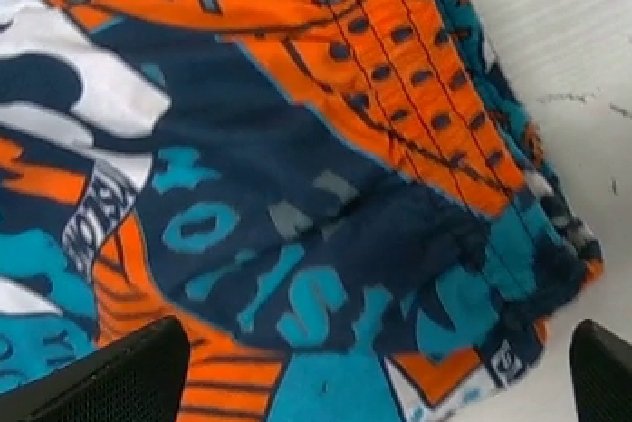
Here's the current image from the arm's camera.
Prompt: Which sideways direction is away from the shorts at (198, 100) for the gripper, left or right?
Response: right

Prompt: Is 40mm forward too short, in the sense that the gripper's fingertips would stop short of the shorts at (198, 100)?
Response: yes

